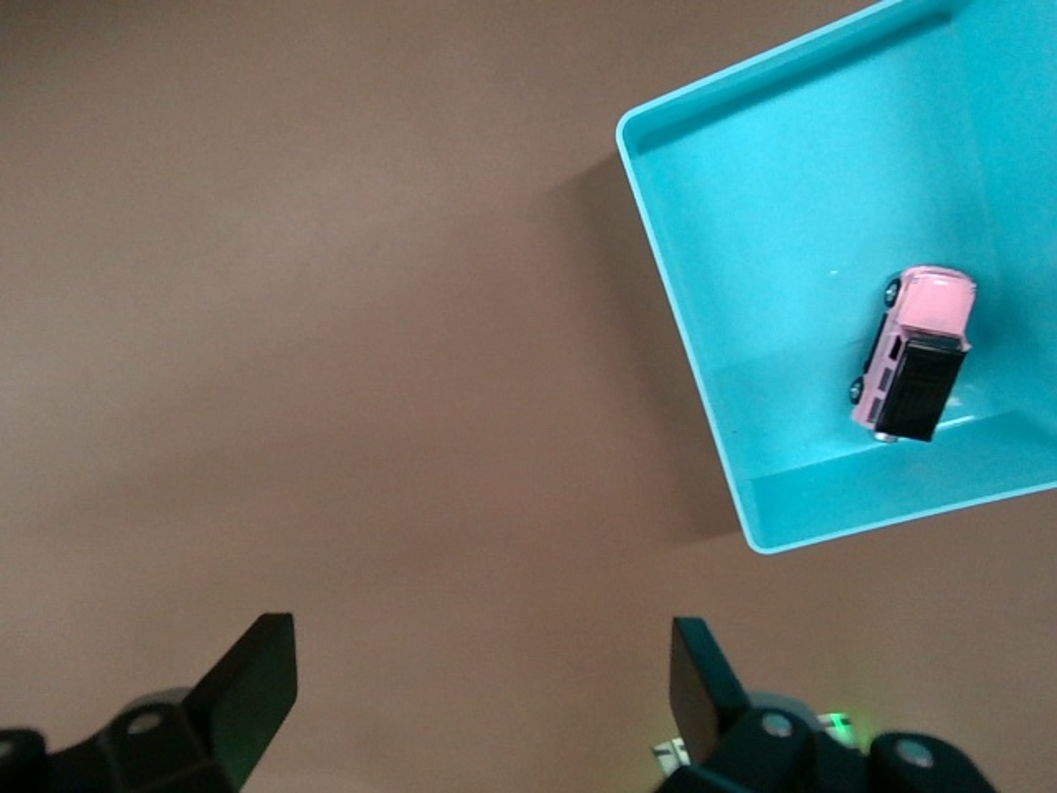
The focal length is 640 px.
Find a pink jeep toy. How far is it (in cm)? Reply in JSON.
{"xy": [900, 392], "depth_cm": 44.6}
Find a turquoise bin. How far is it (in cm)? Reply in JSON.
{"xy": [886, 144], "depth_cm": 45.0}
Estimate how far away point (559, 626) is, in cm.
62.7
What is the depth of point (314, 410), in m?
0.591
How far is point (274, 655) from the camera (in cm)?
13.7
